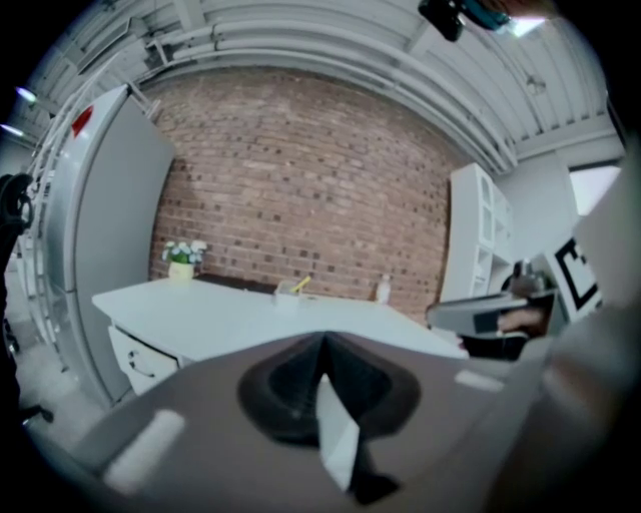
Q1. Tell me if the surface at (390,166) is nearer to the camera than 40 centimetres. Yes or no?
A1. No.

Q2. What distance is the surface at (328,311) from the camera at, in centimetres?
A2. 64.3 centimetres from the camera.

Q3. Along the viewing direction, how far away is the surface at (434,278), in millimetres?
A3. Its depth is about 1054 millimetres.

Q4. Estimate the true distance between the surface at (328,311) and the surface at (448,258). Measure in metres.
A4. ~1.165 metres

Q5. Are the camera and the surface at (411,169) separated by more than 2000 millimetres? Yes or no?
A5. No.

